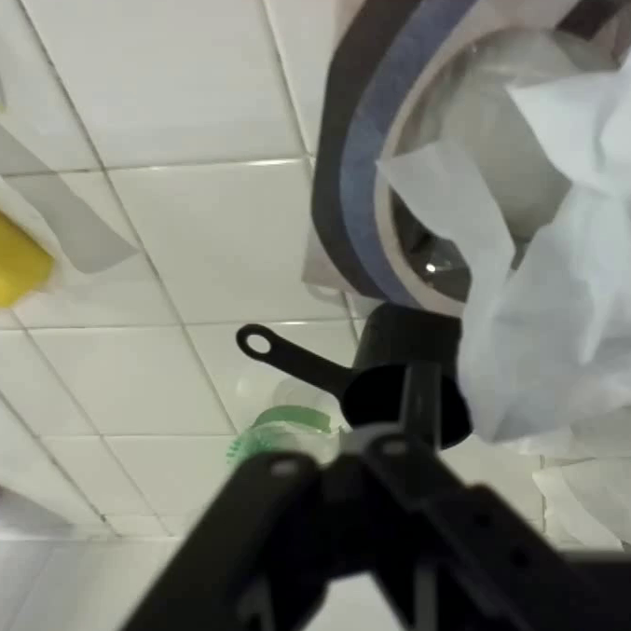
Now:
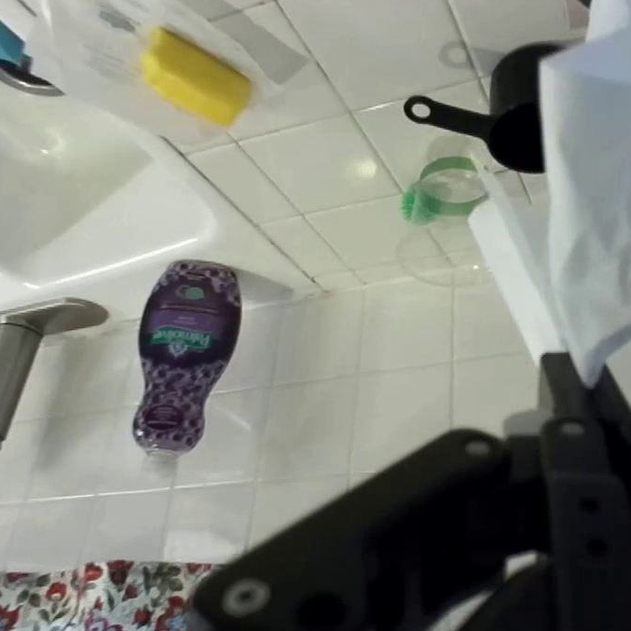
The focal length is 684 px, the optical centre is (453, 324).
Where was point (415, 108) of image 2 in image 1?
[251, 339]
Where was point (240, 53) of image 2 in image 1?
[38, 222]
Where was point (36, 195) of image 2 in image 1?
out of view
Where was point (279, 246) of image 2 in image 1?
[63, 468]
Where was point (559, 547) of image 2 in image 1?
on the gripper
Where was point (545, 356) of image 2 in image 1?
moved
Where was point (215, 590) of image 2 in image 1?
on the gripper
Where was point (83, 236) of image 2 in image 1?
out of view
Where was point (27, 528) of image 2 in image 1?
out of view
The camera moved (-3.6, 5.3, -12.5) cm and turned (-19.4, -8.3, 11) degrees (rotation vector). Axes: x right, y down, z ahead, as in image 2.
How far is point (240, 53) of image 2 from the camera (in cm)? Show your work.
In image 1: (38, 222)
Lens distortion: small
Without the rotation = (38, 222) rotated by (19.4, 8.3, -11) degrees = (99, 60)
Shift in x = 99 - 240 = -141 px
Pixels from centre = 99 - 453 = -354 px
Depth = (focal length * move right - pixels from centre * move ahead) / shift = (684 * (-3.6) - (-354) * (-12.5)) / (-141) = (-2462.4 - 4425) / (-141) = -6887.4 / (-141) = 48.8 cm
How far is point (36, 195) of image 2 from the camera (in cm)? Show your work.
In image 1: out of view, so can't triangulate
Depth ≈ 88.4 cm
